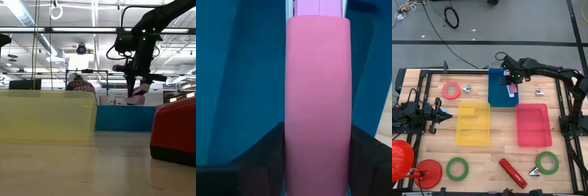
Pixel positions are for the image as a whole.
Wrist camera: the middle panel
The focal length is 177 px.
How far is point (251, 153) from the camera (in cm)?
6.5
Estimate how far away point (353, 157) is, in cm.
8.0
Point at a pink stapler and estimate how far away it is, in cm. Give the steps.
Location: (317, 92)
Edge pixels: (285, 98), (351, 98)
Span in pixels = 351 - 285 = 66 px
Real span ≈ 3.2 cm
Depth = focal length × real span / span in pixels = 177 × 3.2 / 66 = 8.6 cm
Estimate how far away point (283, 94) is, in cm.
21.4
